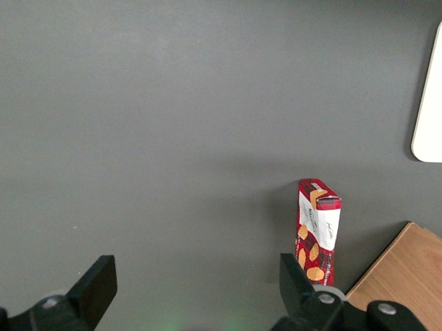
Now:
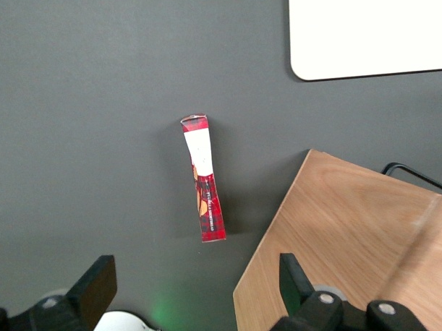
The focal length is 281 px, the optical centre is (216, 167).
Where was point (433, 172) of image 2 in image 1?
out of view
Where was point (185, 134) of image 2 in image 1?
[318, 211]
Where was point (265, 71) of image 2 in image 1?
[384, 148]
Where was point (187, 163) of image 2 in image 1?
[293, 220]
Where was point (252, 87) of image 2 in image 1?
[368, 161]
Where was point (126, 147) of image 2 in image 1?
[239, 199]
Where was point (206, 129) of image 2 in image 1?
[339, 209]
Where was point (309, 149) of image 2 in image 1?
[409, 222]
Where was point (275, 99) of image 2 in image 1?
[387, 173]
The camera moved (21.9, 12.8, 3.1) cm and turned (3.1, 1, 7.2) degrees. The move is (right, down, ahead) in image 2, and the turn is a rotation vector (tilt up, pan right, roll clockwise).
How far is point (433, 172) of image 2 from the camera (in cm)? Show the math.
Same point in image 1: out of view, so can't triangulate
Depth ≈ 57.2 cm
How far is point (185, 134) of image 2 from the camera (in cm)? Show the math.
Same point in image 1: (318, 211)
Lens distortion: small
Corrected for the turn = (318, 211) rotated by (-3.1, -1, -7.2) degrees = (319, 213)
Disparity in x = 319 - 185 = 134 px
Pixels from centre = 319 - 216 = 103 px
Depth = (focal length · move right - pixels from centre · move ahead) / disparity = (281 · 21.9 - 103 · 3.1) / 134 = (6153.9 - 319.3) / 134 = 5834.6 / 134 = 43.5 cm
